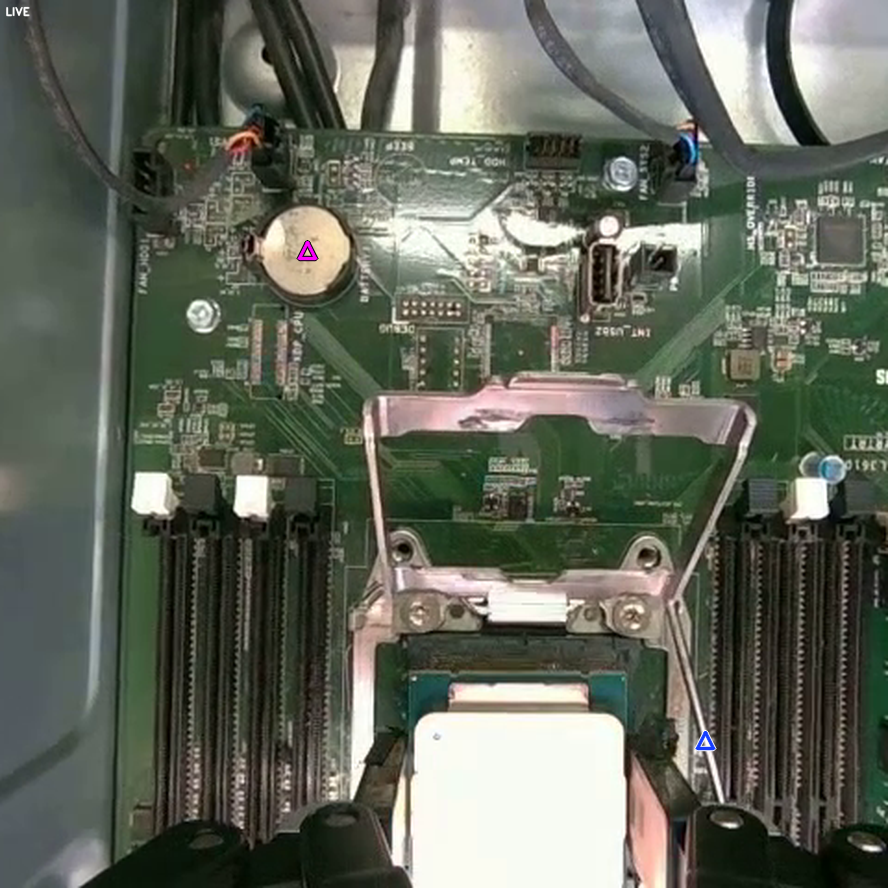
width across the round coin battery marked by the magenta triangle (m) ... 0.024
